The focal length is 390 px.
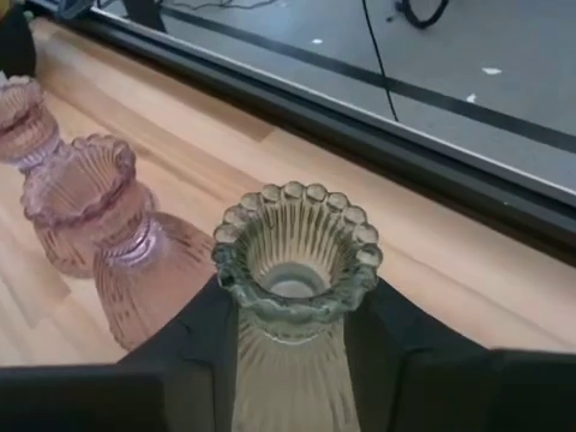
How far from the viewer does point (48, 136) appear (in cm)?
16.2

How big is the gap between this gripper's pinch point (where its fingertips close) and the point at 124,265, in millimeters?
75

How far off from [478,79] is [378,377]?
5.573 ft

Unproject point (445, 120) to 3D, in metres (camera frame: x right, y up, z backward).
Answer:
(0.548, 0.334, -1.422)

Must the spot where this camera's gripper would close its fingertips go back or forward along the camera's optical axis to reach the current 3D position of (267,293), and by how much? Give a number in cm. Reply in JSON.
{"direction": "back", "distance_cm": 2.1}

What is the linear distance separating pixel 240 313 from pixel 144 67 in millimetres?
293

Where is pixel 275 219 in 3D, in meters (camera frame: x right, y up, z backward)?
(-0.004, -0.001, -0.102)

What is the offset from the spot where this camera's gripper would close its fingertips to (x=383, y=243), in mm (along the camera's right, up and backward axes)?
(47, 6, -87)

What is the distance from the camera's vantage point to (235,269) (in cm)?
9.1

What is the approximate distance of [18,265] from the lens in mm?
214

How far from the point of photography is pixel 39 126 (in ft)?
0.51

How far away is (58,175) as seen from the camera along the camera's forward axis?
0.401 ft

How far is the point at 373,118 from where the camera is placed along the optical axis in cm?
22.4

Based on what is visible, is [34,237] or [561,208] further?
[34,237]

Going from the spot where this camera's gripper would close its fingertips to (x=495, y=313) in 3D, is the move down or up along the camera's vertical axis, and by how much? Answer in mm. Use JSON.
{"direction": "down", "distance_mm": 22}

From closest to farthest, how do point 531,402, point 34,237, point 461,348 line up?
point 531,402 < point 461,348 < point 34,237

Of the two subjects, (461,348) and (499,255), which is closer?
(461,348)

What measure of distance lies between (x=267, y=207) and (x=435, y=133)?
1417 millimetres

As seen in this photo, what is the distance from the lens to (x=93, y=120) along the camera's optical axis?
284 mm

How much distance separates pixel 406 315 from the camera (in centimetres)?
7.8

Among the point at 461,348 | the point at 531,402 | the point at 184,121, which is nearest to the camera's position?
the point at 531,402

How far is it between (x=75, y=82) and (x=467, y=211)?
1.045 ft

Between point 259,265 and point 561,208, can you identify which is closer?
point 259,265

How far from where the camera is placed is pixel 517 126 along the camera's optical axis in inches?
53.84

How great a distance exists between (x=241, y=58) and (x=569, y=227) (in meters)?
1.85

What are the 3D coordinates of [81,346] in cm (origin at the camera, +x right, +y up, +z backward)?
(-10.2, -6.4, -18.1)

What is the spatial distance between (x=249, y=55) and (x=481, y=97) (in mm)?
1007
